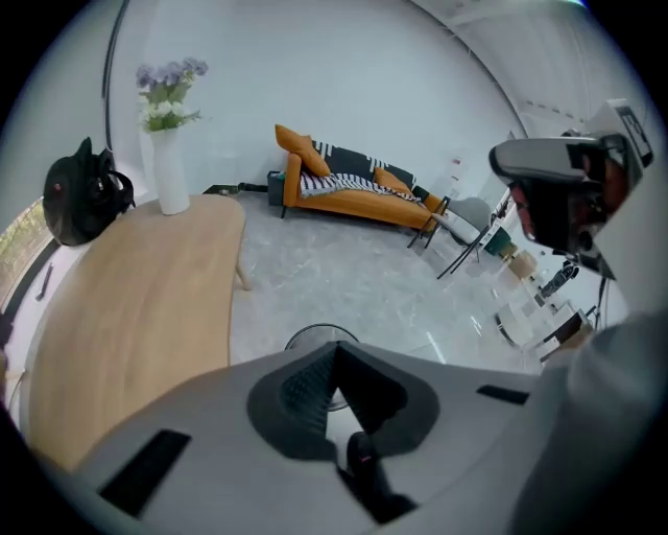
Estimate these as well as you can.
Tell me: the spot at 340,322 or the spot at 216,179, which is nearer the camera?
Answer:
The spot at 340,322.
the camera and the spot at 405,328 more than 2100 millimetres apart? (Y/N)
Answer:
N.
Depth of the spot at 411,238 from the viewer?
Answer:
1798 millimetres.
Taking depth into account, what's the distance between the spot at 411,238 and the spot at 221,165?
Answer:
2283 millimetres.
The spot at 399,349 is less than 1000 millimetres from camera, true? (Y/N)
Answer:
Y.
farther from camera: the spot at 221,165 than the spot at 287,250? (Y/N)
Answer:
Y.
